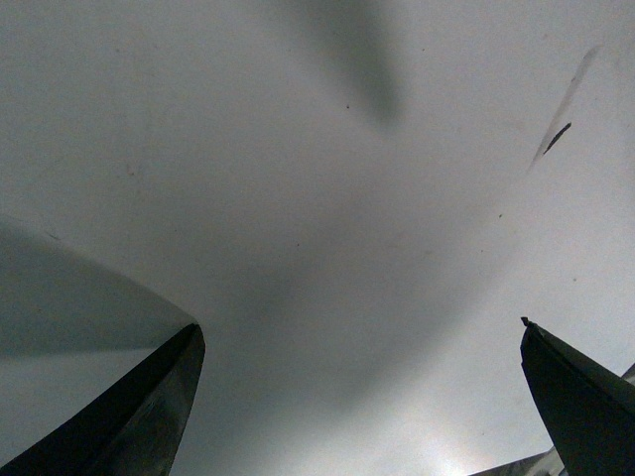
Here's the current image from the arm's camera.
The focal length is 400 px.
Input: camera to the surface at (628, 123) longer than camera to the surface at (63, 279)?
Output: yes
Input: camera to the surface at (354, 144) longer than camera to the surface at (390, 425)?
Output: no
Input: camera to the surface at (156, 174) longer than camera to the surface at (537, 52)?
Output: no
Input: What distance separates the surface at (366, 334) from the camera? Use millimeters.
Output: about 147 millimetres
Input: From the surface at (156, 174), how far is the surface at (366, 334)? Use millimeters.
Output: about 98 millimetres
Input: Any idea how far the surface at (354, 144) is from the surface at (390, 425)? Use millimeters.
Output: about 166 millimetres
